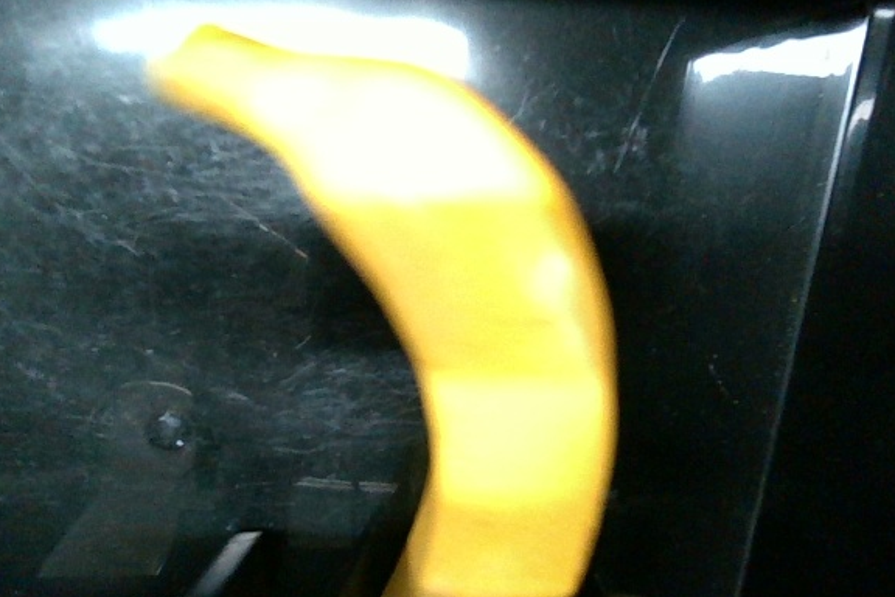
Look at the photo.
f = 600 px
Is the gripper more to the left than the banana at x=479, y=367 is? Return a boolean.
true
